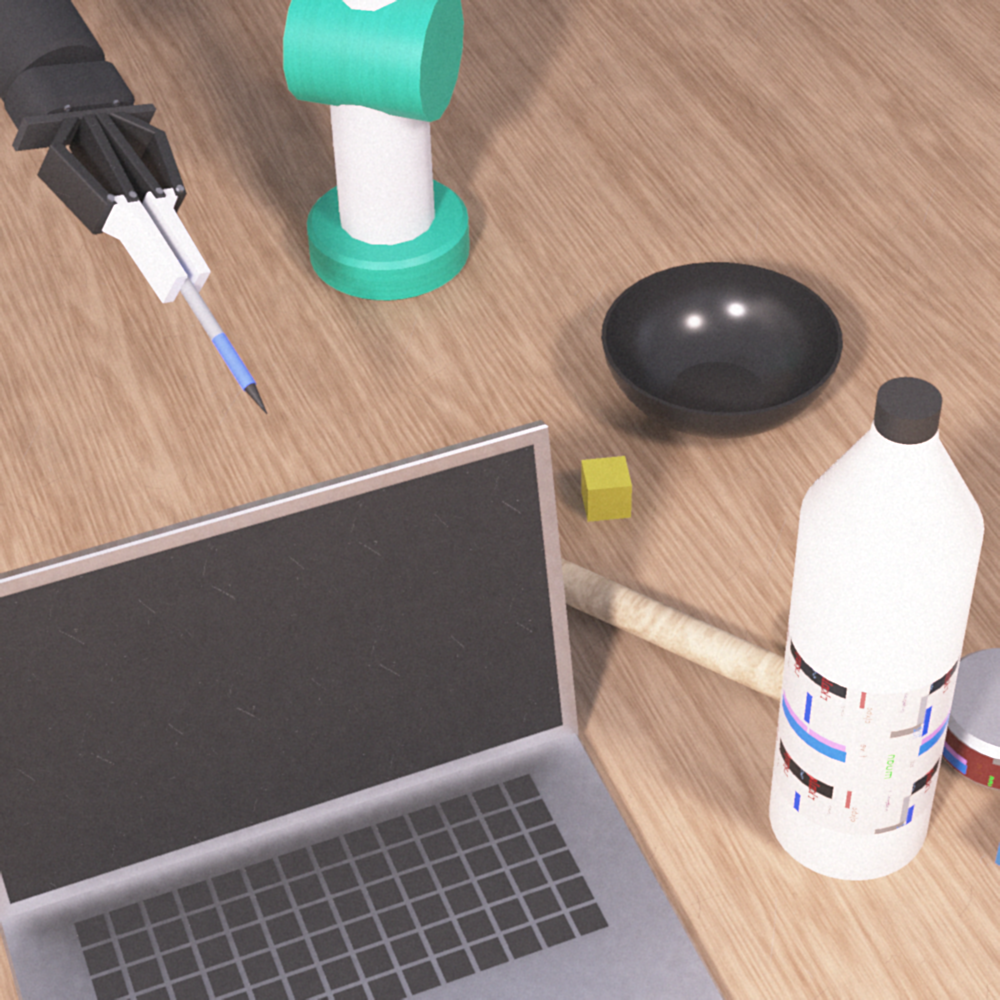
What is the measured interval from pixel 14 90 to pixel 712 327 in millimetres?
506

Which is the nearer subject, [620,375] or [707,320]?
[620,375]

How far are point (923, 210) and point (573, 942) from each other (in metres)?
0.713

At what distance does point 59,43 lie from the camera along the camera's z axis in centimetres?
126.2

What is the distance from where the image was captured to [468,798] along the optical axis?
47.10 inches

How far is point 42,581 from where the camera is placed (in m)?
1.054

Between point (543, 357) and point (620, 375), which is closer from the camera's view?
point (620, 375)

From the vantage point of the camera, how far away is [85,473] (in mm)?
1415

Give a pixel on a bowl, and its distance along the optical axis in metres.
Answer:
(721, 348), 1.484 metres

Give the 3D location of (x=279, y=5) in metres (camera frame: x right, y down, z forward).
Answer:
(-0.190, -0.425, 1.836)

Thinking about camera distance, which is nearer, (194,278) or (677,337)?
(194,278)

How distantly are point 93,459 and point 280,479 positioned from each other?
12.9 centimetres

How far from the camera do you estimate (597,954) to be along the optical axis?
112.1 centimetres

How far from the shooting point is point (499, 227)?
1600 millimetres

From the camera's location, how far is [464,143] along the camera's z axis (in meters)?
1.681

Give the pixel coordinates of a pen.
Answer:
(221, 341)

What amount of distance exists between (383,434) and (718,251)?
309mm

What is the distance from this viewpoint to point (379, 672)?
3.795 ft

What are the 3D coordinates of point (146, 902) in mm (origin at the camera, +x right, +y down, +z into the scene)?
(-190, 217, 1150)
